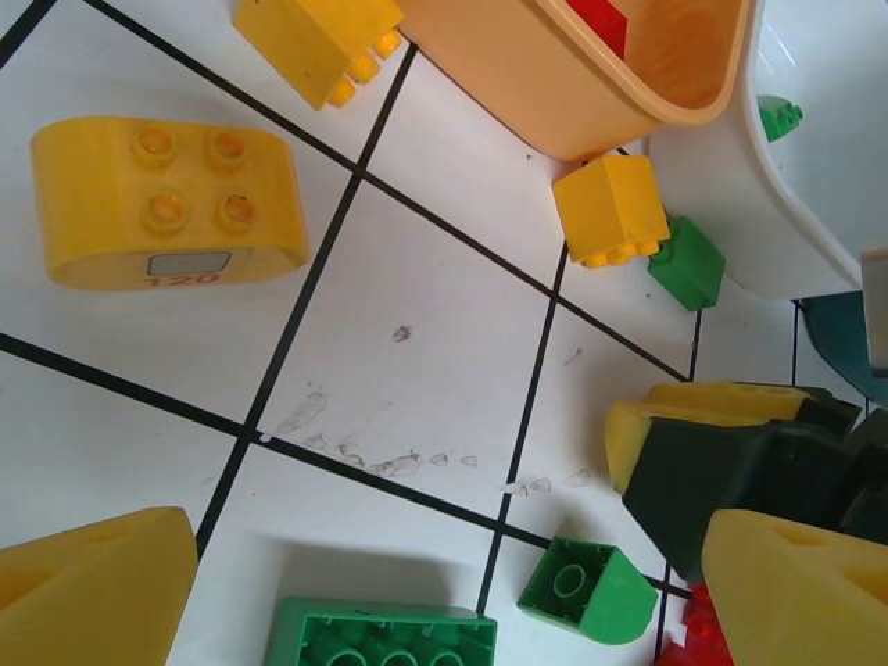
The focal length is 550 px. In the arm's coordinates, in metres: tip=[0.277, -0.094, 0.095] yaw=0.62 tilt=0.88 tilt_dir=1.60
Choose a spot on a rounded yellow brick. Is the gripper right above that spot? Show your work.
Rounded yellow brick: at (167, 193)
Going straight down, the gripper lands at: (285, 507)
Offset right in the image ≈ -0.046 m
Offset up in the image ≈ 0.071 m
Image right, in the arm's axes = (cos(yaw), sin(yaw)) = (cos(0.62), sin(0.62)) = (0.814, 0.581)
Image up, in the arm's axes = (-sin(yaw), cos(yaw)) = (-0.581, 0.814)
Move = offset right × image right + offset up × image up = -0.046 × (0.814, 0.581) + 0.071 × (-0.581, 0.814) = (-0.079, 0.031) m
Target = tip + move = (0.277, -0.094) + (-0.079, 0.031) = (0.198, -0.063) m
Distance to move = √((-0.079)² + 0.031²) = 0.085 m
Lined up (within 0.02 m)? 0.085 ≥ 0.02, so no
